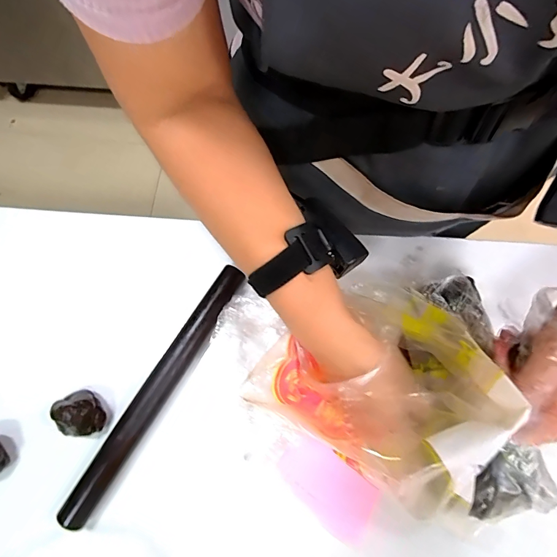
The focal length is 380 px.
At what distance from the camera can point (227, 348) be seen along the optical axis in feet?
1.246

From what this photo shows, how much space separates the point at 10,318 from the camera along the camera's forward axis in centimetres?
50.4

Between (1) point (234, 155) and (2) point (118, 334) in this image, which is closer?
(1) point (234, 155)

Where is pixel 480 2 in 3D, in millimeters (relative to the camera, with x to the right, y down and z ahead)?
(91, -124, 171)

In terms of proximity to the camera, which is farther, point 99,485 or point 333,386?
point 99,485

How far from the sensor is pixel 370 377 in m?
0.270

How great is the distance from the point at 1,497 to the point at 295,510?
26.9 cm

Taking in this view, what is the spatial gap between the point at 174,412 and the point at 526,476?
0.302m

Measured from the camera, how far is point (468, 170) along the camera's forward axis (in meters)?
0.314

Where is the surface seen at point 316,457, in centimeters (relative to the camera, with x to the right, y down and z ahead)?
(3.4, 16.0, 34.2)

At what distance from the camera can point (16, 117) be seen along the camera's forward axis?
152.1cm

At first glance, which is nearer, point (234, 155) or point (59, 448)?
point (234, 155)

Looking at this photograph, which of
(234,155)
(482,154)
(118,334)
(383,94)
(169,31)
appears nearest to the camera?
(169,31)

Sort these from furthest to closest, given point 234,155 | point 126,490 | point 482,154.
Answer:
point 126,490 > point 482,154 > point 234,155

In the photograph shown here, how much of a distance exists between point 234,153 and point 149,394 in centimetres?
23.0

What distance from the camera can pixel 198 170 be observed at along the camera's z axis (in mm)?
259

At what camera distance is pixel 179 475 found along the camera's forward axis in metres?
0.360

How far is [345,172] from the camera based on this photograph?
31.9 cm

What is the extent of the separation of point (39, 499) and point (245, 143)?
36.2 centimetres

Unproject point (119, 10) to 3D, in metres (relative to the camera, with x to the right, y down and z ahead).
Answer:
(-0.076, -0.128, 0.181)

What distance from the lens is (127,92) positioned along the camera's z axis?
230 millimetres

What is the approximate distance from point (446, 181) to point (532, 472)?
240 mm
